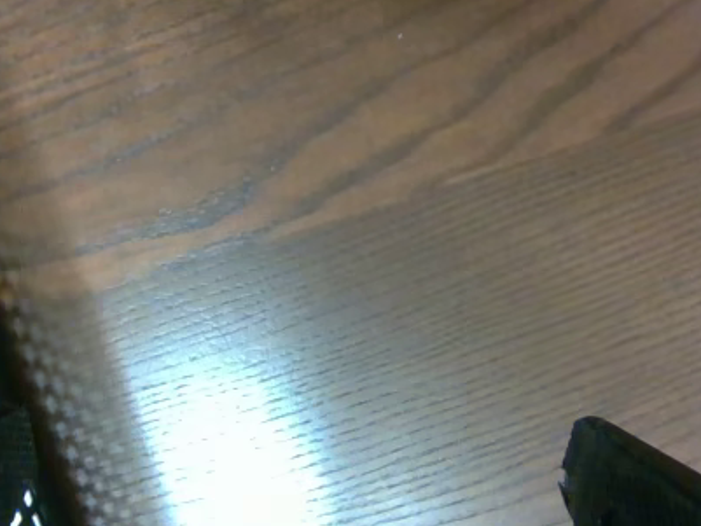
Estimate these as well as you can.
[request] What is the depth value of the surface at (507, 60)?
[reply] About 22.4cm.
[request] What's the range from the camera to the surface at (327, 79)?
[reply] About 21.9cm.
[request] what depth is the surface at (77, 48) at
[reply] About 20.7cm.
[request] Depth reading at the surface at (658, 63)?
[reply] About 23.0cm.
